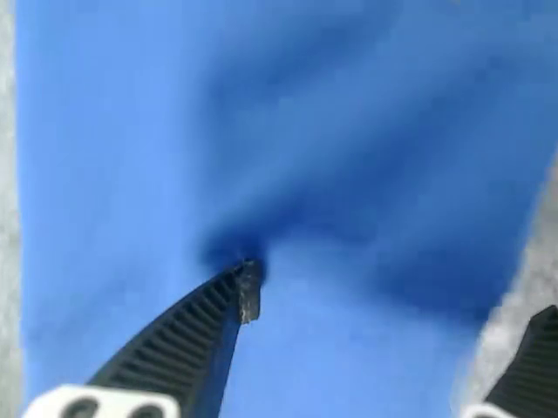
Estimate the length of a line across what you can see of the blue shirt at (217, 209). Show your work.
Physical size ≈ 18.0 cm
Edges: (22, 209), (533, 209)
Apparent size = 533 − 22 = 511 px
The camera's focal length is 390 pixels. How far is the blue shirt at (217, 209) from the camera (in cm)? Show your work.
Depth = focal length × physical size ÷ apparent size = 390 × 18.0 ÷ 511 = 13.7 cm
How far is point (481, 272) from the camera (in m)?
0.137
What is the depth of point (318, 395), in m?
0.163
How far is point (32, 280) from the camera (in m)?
0.159
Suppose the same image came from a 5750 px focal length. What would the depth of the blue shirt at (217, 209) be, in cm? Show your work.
Depth = focal length × physical size ÷ apparent size = 5750 × 18.0 ÷ 511 = 202.5 cm
